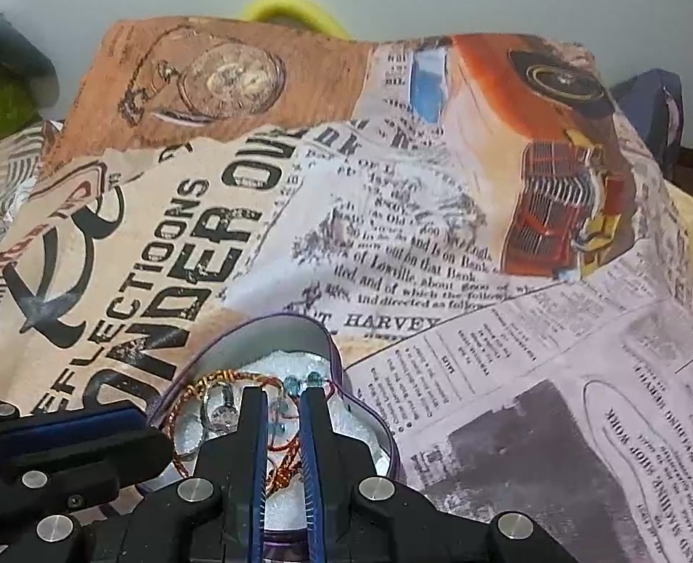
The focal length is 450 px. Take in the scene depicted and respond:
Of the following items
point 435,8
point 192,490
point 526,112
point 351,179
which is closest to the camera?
point 192,490

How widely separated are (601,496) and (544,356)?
73 millimetres

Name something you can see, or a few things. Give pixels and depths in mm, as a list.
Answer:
- newspaper-print blanket (544,379): 187 mm
- tin (366,412): 156 mm

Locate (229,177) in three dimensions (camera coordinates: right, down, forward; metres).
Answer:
(-0.080, -0.073, 0.298)

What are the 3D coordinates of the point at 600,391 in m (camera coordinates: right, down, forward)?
(0.117, 0.048, 0.177)

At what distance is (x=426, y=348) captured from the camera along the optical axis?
0.210 m

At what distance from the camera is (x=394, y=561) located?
0.063 metres

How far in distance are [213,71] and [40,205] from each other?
27.0cm

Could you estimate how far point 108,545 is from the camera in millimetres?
60

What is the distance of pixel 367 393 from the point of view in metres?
0.196

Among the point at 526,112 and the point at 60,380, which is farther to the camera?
the point at 526,112

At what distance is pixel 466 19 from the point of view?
111.8 cm

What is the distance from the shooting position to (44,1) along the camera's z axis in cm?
107.7

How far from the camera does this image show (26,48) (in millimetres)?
1137

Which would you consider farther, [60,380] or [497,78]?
[497,78]

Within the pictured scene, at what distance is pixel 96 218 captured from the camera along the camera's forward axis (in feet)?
0.935

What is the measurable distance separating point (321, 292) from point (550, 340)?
0.400 ft

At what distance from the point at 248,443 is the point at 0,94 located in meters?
1.760
